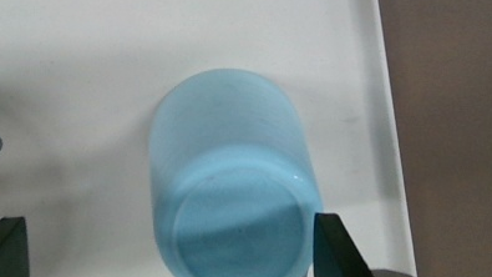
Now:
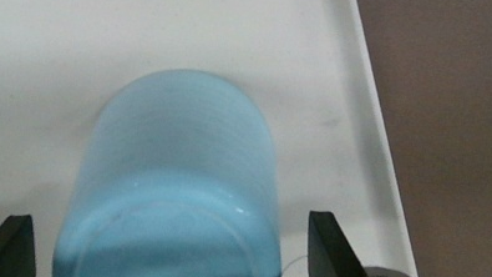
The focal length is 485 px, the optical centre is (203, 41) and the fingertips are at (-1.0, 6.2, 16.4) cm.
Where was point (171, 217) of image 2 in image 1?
[250, 180]
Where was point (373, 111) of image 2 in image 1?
[387, 113]
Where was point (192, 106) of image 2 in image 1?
[249, 99]
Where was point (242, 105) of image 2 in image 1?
[283, 101]
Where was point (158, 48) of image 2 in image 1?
[215, 50]
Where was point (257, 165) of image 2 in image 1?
[301, 147]
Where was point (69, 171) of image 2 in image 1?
[133, 147]
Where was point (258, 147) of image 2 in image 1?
[299, 134]
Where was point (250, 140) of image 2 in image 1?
[293, 129]
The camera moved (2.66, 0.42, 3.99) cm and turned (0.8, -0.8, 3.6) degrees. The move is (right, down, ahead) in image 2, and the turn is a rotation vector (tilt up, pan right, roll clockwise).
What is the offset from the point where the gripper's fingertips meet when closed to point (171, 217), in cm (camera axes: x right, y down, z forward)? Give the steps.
Same point in image 1: (250, 180)
Lens distortion: small
Without the rotation = (250, 180) rotated by (-0.8, 0.8, -3.6) degrees = (266, 184)
Shift in x = 266 - 171 = 95 px
Pixels from centre = 266 - 203 = 63 px
Depth = (focal length · move right - pixels from centre · move ahead) / shift = (485 · 2.66 - 63 · 3.99) / 95 = (1290.1 - 251.37) / 95 = 1038.73 / 95 = 10.9 cm
Right of the camera = (x - centre x) · depth / focal length = (171 - 203) · 10.9 / 485 = -0.7 cm
Down from the camera = (y - centre y) · depth / focal length = (217 - 41) · 10.9 / 485 = 4.0 cm
Offset = (right, down, depth) - fingertips = (-0.7, 4.0, 10.9) - (-1.0, 6.2, 16.4) = (0.3, -2.2, -5.5) cm
Between the fingers? no
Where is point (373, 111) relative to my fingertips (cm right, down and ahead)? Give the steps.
Same point in image 1: (387, 113)
Lens distortion: small
Without the rotation = (387, 113) rotated by (-0.8, 0.8, -3.6) degrees = (400, 108)
Shift in x = 400 - 373 = 27 px
Pixels from centre = 400 - 203 = 197 px
Depth = (focal length · move right - pixels from centre · move ahead) / shift = (485 · 2.66 - 197 · 3.99) / 27 = (1290.1 - 786.03) / 27 = 504.07 / 27 = 18.7 cm
Right of the camera = (x - centre x) · depth / focal length = (373 - 203) · 18.7 / 485 = 6.6 cm
Down from the camera = (y - centre y) · depth / focal length = (111 - 41) · 18.7 / 485 = 2.7 cm
Offset = (right, down, depth) - fingertips = (6.6, 2.7, 18.7) - (-1.0, 6.2, 16.4) = (7.6, -3.5, 2.3) cm
Between the fingers? no
